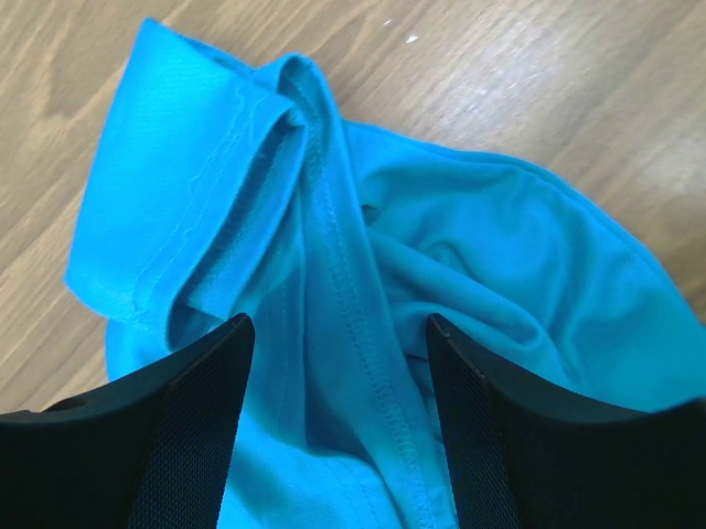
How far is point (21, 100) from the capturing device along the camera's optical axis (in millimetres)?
185

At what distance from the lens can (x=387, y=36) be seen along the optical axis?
163 millimetres

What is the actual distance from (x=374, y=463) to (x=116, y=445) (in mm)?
116

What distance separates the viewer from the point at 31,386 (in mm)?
206

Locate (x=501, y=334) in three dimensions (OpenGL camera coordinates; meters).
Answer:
(0.051, -0.023, -0.152)

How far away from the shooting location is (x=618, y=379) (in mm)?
164

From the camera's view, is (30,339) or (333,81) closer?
(333,81)

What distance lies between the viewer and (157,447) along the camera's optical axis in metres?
0.079

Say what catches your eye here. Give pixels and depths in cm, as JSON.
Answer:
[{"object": "turquoise t-shirt", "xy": [485, 254], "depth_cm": 16.5}]

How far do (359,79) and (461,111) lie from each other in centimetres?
4.1

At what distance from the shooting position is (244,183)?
0.445ft

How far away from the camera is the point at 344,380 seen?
0.154 m

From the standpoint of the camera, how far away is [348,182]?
0.474 feet

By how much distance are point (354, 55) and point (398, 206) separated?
61mm

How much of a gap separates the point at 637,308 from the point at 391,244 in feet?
0.304

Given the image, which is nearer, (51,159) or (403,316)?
(403,316)

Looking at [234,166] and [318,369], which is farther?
[318,369]

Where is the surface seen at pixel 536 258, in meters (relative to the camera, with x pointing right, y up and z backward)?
(0.068, 0.004, -0.163)
